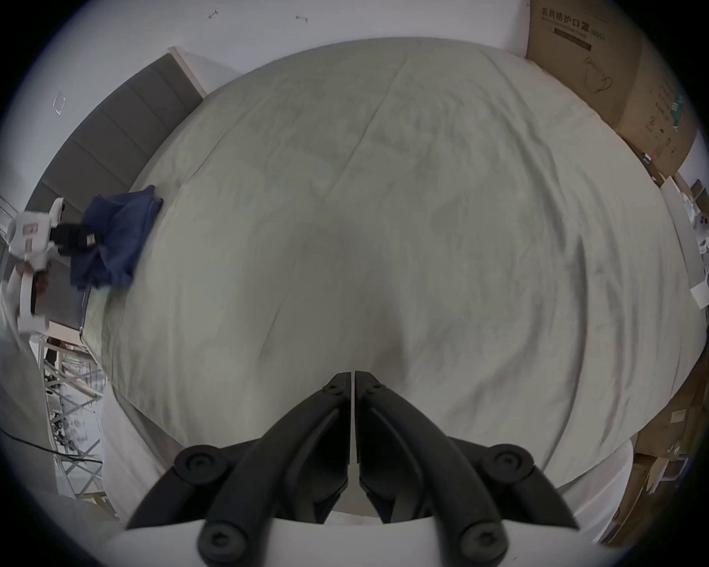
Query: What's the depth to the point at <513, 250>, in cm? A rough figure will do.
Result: 13 cm.
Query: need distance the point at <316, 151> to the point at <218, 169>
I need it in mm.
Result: 155 mm.
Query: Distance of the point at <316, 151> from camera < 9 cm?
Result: No.
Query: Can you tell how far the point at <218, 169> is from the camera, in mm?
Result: 237 mm.
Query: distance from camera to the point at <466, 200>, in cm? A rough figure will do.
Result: 15 cm.
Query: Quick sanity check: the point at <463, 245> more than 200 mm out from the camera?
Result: No.
